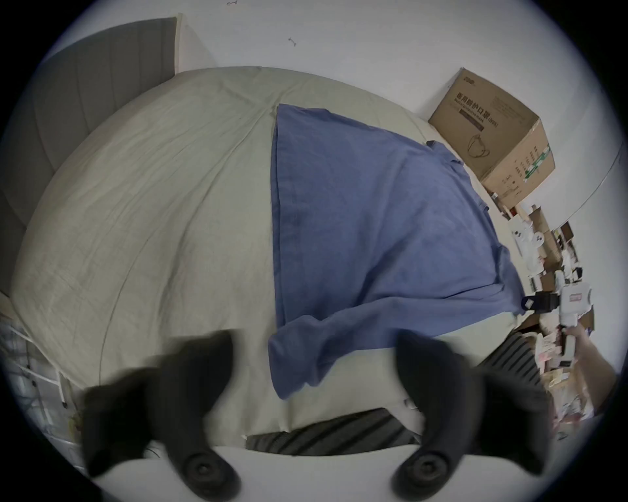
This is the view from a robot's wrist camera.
Comparing how far point (x=357, y=232) and point (x=250, y=349) are from the camera, the farther is point (x=357, y=232).
Comparing how far point (x=219, y=103) and point (x=304, y=222) are from the camera, the farther is point (x=219, y=103).
Comparing how far point (x=472, y=217) and point (x=368, y=196) are from the camera, the farther is point (x=472, y=217).
The camera sees point (x=219, y=118) at a depth of 252mm.
